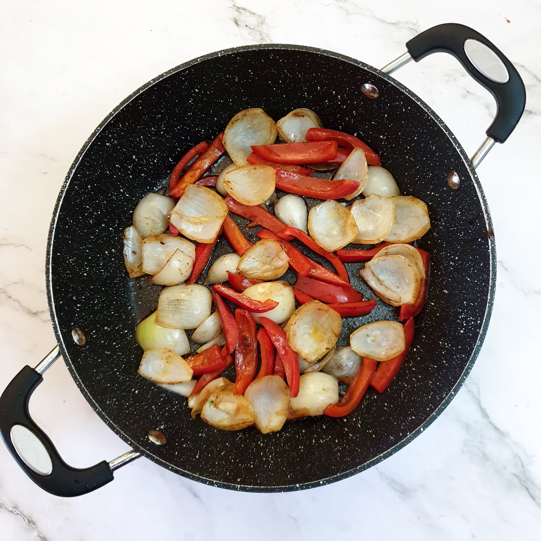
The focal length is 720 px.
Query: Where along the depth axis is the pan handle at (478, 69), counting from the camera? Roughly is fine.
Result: 461 millimetres.
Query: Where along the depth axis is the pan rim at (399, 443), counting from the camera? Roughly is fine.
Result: 454 millimetres.
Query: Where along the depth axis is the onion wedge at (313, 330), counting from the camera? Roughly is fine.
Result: 493 millimetres.
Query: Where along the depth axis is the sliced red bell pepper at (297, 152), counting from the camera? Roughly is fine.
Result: 515 millimetres.
